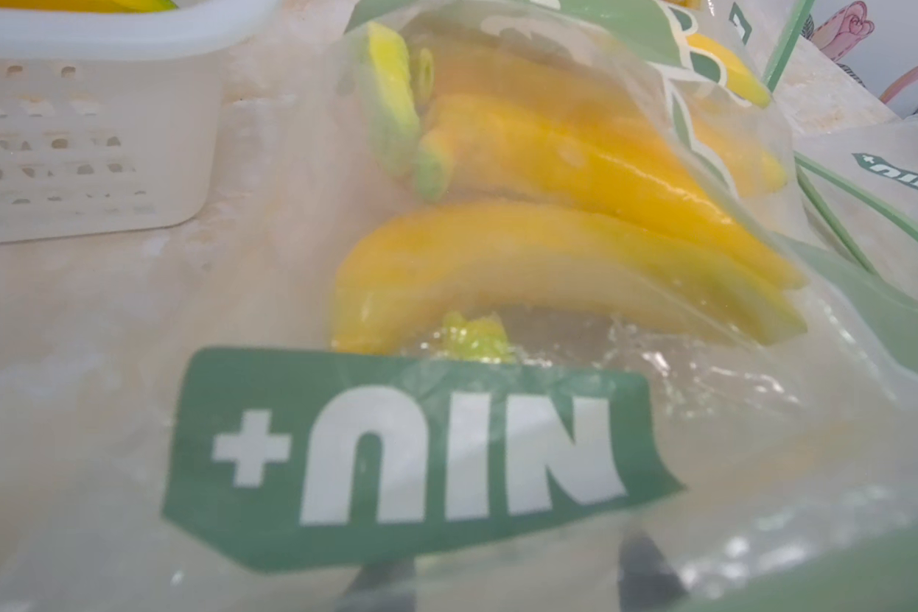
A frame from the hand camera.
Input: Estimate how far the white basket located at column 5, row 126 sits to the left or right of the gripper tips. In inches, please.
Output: 5.4 in to the left
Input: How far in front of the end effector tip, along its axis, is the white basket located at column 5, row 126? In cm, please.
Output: 7.2 cm
